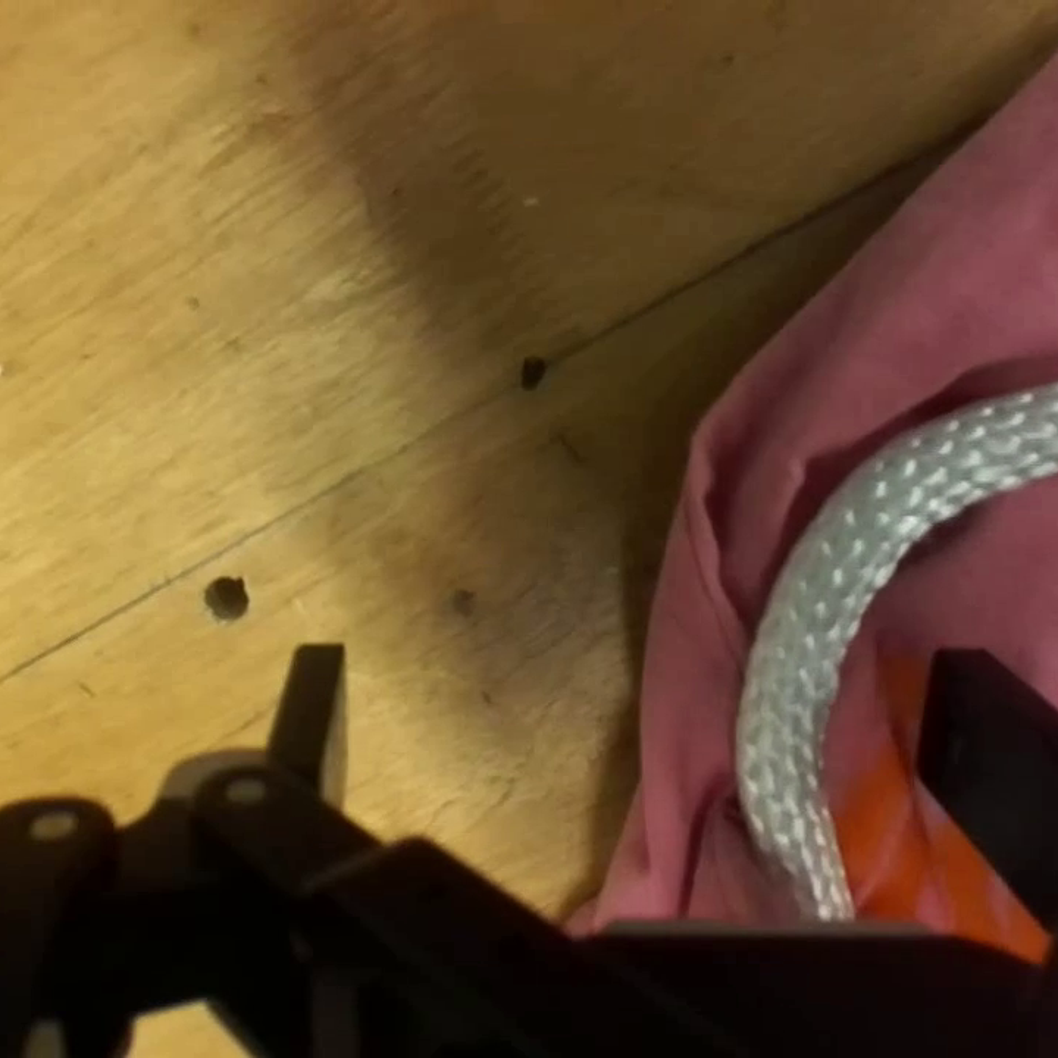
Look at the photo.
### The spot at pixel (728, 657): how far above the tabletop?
35 mm.

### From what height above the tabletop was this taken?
202 mm.

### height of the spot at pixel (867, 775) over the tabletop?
38 mm.

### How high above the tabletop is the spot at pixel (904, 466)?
36 mm.

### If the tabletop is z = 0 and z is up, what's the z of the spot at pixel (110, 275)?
0 mm.

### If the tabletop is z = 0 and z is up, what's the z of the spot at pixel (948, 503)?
38 mm.

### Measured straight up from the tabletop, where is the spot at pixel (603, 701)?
0 mm.

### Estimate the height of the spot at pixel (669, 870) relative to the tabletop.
31 mm.

